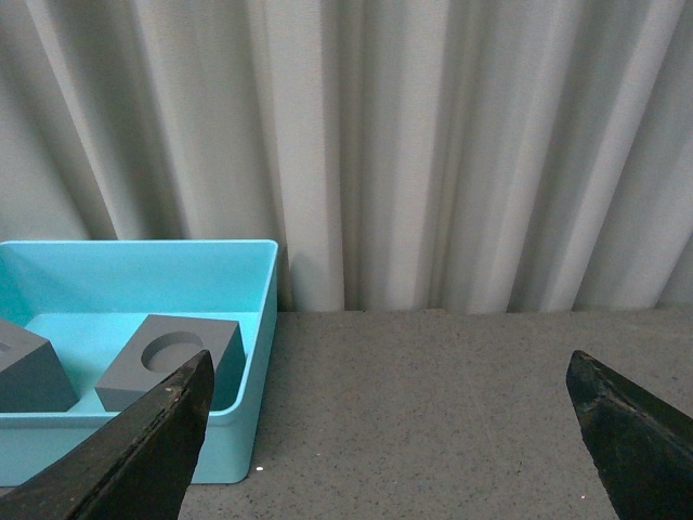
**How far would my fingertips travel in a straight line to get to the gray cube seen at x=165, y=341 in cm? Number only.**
33.9

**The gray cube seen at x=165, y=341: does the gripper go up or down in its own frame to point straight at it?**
down

